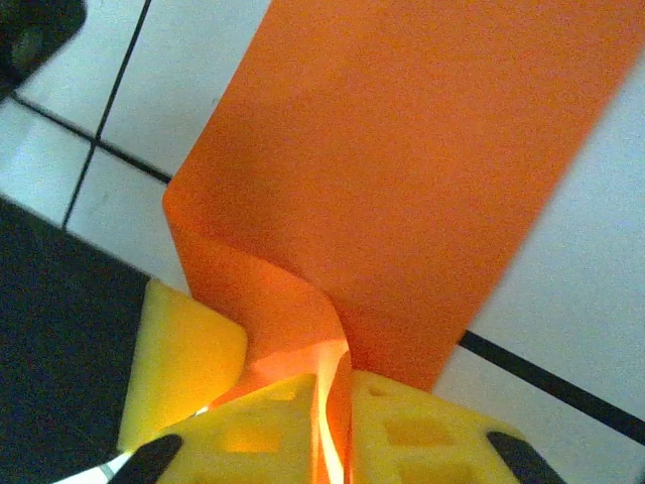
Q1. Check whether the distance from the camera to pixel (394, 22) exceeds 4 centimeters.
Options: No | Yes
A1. Yes

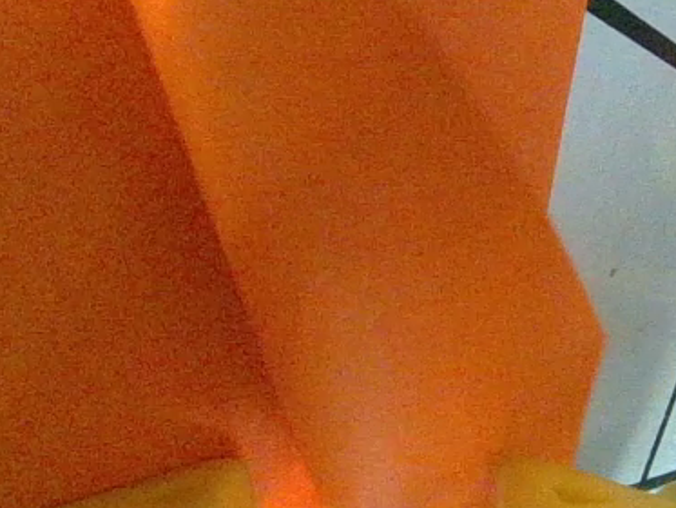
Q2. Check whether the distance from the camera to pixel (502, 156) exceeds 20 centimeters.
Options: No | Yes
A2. No

